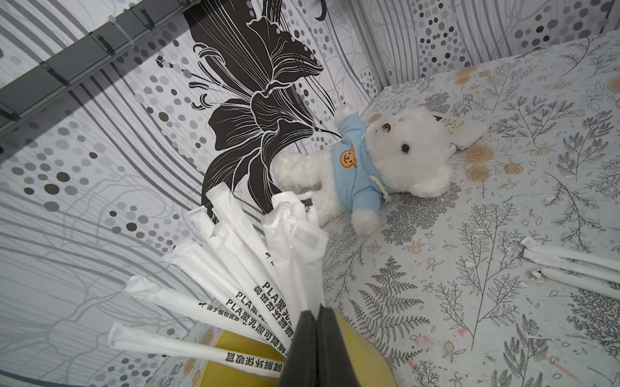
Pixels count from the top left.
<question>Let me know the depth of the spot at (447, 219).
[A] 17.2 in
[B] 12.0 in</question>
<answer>[B]</answer>
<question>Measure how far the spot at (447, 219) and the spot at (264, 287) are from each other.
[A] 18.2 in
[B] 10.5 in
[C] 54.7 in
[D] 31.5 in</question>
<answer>[B]</answer>
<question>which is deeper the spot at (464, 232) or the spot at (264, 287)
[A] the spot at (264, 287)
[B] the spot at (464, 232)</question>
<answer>[B]</answer>
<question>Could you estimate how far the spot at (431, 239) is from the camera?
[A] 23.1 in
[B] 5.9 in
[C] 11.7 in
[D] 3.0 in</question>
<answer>[C]</answer>
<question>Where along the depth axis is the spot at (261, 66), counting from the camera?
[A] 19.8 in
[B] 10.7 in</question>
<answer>[A]</answer>
